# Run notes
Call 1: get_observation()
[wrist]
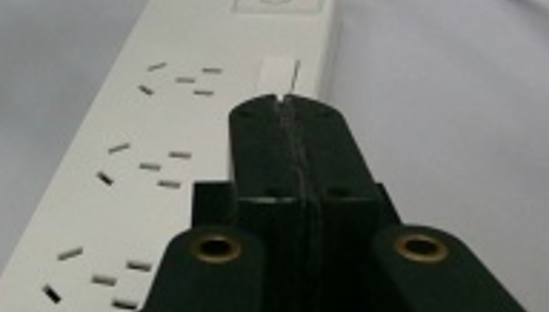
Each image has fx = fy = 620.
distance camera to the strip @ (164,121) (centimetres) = 22
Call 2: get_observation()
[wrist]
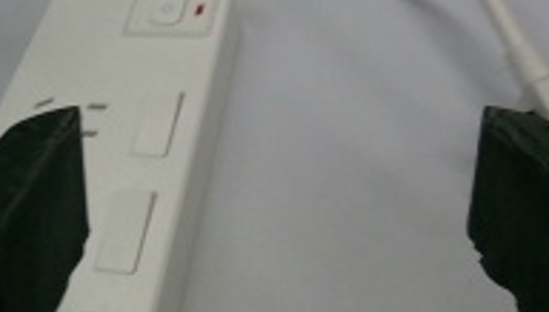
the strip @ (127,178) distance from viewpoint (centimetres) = 22
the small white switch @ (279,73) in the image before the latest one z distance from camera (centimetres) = 23
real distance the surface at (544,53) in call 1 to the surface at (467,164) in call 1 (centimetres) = 7
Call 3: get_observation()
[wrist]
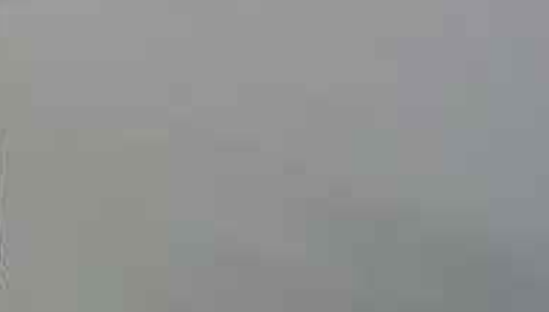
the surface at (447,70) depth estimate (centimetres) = 26
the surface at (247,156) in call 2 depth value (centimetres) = 24
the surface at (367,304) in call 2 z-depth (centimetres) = 21
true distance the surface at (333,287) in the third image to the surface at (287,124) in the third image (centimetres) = 7
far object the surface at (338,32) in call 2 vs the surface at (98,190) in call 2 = surface at (338,32) in call 2
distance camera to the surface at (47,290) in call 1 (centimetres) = 18
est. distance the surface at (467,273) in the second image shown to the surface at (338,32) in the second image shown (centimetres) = 12
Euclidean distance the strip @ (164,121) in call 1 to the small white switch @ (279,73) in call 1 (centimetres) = 5
